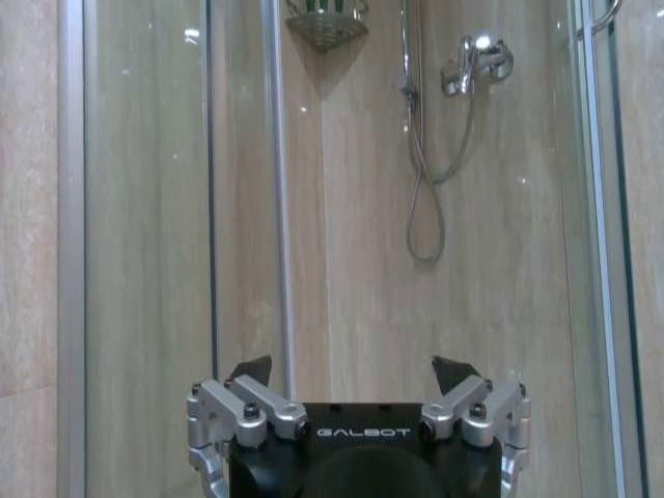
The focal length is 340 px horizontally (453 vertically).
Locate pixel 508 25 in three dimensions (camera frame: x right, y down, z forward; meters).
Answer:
(0.527, -0.519, 1.011)

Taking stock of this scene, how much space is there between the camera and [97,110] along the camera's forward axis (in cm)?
63.0

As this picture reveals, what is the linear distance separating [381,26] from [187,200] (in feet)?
3.354

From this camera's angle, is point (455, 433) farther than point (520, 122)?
No

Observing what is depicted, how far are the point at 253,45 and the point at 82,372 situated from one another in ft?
2.679

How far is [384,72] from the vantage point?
1229 mm

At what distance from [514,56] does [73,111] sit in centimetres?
111.5

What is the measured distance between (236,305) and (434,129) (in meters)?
0.760

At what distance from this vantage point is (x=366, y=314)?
48.48 inches

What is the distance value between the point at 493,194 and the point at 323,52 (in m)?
0.783

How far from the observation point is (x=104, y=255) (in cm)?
61.7

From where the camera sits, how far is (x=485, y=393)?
6.15 inches

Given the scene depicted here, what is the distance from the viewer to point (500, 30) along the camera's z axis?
1.023m

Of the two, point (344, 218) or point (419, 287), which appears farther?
point (344, 218)

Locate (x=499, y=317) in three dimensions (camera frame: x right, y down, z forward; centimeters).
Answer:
(49.1, 14.0, 99.8)

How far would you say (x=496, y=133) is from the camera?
1022mm

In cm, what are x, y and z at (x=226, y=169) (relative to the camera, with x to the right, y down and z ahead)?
(-30.2, -18.0, 94.9)

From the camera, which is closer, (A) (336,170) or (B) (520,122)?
(B) (520,122)

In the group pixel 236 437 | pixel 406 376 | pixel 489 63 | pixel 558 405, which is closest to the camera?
pixel 236 437

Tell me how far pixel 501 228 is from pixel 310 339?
2.284 feet

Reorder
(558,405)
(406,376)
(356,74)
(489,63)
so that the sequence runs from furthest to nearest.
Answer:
1. (356,74)
2. (406,376)
3. (489,63)
4. (558,405)

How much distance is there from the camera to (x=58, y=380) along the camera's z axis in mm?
597

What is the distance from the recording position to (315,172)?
52.04 inches
